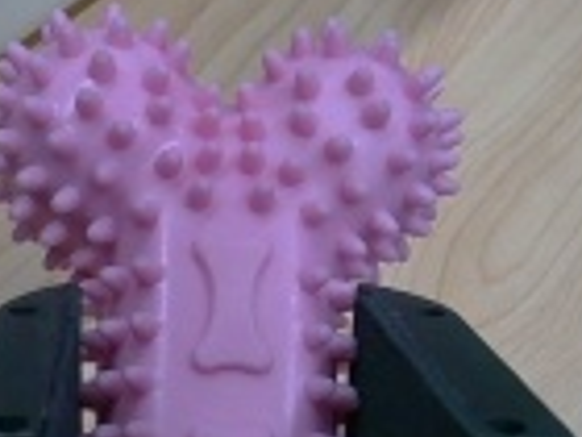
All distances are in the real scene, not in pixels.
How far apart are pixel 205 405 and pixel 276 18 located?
0.22 metres

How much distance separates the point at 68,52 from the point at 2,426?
4.0 centimetres

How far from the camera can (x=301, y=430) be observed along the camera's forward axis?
8.3cm

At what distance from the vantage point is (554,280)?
256mm

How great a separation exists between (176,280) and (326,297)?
0.62 inches

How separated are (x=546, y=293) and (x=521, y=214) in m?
0.02

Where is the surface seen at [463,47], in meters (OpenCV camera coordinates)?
(0.050, -0.051, 0.293)

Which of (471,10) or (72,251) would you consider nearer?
(72,251)

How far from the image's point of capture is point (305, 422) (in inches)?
3.30

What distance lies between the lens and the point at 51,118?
88 millimetres

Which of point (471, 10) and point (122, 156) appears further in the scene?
point (471, 10)

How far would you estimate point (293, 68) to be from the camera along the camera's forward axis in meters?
0.10

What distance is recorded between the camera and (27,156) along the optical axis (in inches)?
3.55

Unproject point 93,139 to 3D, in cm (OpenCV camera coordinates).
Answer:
(-2.0, -0.8, 8.8)

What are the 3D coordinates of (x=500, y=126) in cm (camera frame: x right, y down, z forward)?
(5.9, -2.6, 28.0)

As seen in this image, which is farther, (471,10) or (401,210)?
(471,10)

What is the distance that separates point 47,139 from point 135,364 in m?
0.02

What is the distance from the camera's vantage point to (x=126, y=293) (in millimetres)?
86

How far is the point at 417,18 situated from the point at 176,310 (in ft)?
0.74

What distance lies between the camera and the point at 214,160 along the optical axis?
0.09 metres

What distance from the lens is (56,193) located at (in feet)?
0.29
